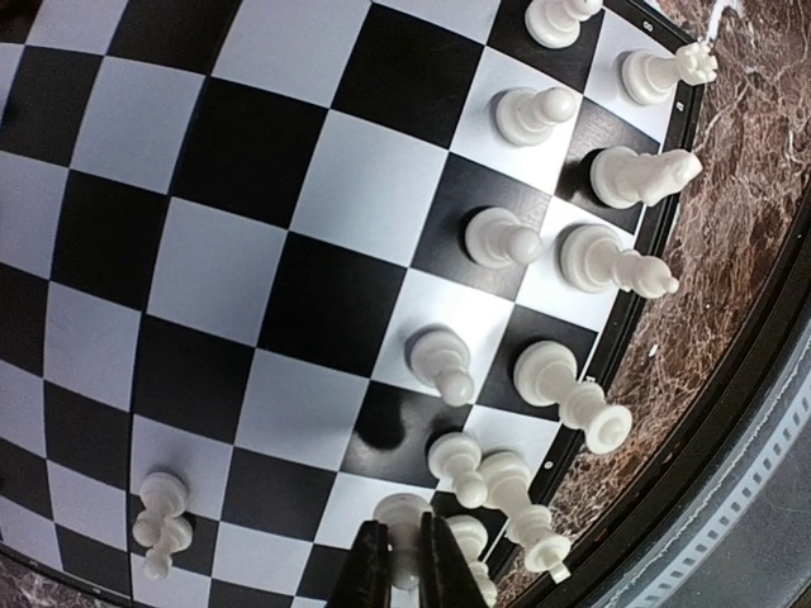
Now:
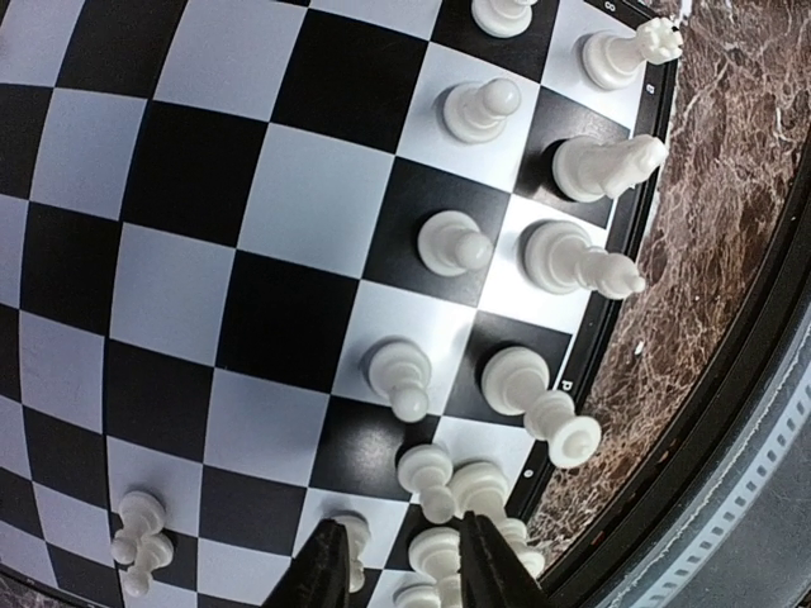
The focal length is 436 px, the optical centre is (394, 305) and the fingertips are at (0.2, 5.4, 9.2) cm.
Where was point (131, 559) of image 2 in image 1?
[153, 541]
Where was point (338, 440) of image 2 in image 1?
[372, 425]
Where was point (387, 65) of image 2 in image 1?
[444, 64]
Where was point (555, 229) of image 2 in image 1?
[592, 232]
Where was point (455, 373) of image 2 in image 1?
[490, 363]
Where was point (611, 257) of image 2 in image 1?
[646, 260]
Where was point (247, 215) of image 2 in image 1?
[302, 199]
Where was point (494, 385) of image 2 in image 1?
[527, 377]
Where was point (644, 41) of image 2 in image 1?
[684, 63]
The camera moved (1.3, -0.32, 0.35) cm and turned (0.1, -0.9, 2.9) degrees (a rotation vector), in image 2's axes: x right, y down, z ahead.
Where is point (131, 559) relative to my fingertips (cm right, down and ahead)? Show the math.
Match in image 1: (153, 541)
Lens distortion: too large to triangulate
Depth ~ 9.3 cm
Right of the camera ~ -7.4 cm
Down from the camera ~ 7.2 cm
Offset = (right, down, depth) - fingertips = (-7.4, 7.2, 9.3) - (0.2, 5.4, 9.2) = (-7.6, 1.8, 0.1) cm
Would closing now pinch that exact spot? no
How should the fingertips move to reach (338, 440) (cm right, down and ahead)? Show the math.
Match in image 1: (372, 425)
Lens distortion: small
Without the rotation = (372, 425) rotated by (-0.1, 0.9, -2.9) degrees = (385, 427)
Disparity in x = 385 - 338 = 47 px
Pixels from centre = 385 - 394 = -9 px
Depth = (focal length * move right - pixels from centre * move ahead) / disparity = (436 * 1.3 - (-9) * 0.35) / 47 = (566.8 - (-3.15)) / 47 = 569.95 / 47 = 12.1 cm
Right of the camera ~ -1.6 cm
Down from the camera ~ 3.9 cm
Offset = (right, down, depth) - fingertips = (-1.6, 3.9, 12.1) - (0.2, 5.4, 9.2) = (-1.8, -1.5, 2.9) cm
Would closing now pinch that exact spot? no
